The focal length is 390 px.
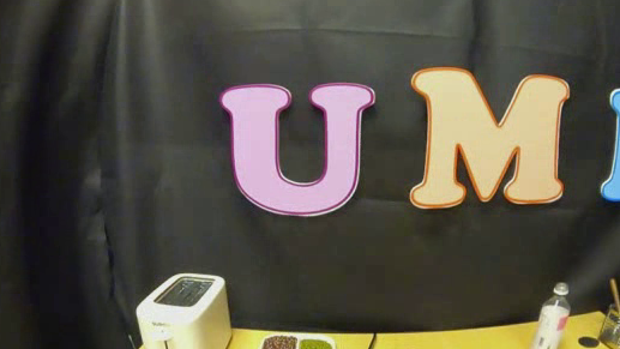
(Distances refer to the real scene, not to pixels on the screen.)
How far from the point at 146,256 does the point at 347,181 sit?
1.559 feet

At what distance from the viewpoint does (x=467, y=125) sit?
679mm

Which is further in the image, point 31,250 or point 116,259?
point 116,259

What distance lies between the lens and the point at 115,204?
77.7 centimetres

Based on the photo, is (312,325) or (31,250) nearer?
(31,250)

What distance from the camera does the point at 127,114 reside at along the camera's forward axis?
2.527 feet

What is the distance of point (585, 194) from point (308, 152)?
0.61 meters

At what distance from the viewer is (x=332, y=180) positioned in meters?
0.74

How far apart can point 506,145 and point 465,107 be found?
0.12 meters

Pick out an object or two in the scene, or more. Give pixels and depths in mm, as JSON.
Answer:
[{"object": "white toaster", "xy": [184, 320], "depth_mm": 546}]

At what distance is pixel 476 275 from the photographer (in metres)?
0.72

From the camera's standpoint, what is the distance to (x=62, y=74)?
67.2 cm

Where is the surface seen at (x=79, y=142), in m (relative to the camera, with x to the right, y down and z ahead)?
(-0.510, -0.089, 0.738)

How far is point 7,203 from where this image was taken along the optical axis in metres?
0.52

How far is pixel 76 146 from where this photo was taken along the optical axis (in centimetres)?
72.9

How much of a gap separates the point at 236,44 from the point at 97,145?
40.0 centimetres

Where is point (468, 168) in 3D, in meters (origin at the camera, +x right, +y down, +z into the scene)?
(0.301, -0.016, 0.687)
